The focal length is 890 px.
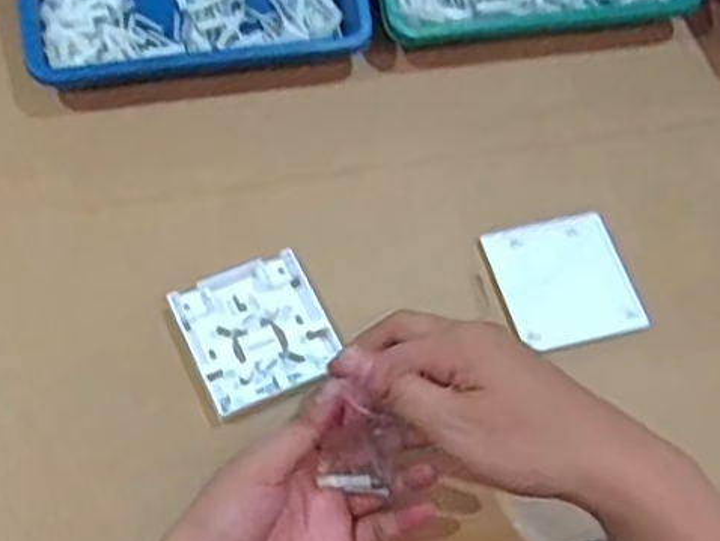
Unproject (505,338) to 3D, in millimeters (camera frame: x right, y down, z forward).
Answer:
(70, 34, 443)

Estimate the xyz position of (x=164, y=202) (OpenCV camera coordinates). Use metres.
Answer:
(-0.133, -0.046, 0.600)

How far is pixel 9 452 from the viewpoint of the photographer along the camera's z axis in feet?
1.65

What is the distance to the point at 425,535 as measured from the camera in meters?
0.51

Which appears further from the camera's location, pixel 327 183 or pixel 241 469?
pixel 327 183

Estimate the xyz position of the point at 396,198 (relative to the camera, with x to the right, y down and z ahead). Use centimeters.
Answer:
(2.4, -4.9, 61.8)

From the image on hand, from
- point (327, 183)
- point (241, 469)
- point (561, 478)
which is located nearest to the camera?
point (561, 478)

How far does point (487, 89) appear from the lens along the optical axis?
25.99 inches

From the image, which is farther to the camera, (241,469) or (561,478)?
(241,469)

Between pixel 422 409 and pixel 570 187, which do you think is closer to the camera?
pixel 422 409

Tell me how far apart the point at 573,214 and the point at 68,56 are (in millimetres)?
362

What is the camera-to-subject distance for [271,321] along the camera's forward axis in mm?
558

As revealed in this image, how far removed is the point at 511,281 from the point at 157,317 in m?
0.23

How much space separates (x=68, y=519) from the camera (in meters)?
0.49

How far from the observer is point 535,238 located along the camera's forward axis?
0.61 m

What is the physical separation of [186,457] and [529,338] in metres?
0.23

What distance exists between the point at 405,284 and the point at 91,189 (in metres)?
0.22

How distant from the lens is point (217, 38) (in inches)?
25.12

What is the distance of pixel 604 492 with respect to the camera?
40.0cm

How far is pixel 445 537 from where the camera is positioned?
1.682 feet

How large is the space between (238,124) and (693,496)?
0.39 metres

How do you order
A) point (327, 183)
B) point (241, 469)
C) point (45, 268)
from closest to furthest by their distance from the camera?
point (241, 469) → point (45, 268) → point (327, 183)

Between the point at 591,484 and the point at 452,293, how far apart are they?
0.21 metres
